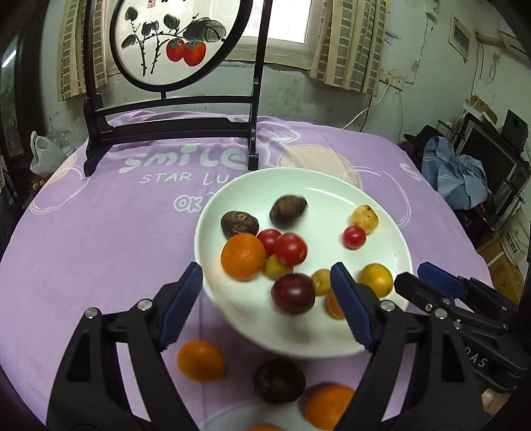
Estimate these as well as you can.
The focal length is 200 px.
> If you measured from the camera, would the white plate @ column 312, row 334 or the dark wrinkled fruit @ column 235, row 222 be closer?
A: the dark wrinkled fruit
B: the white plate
B
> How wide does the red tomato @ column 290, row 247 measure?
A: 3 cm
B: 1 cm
A
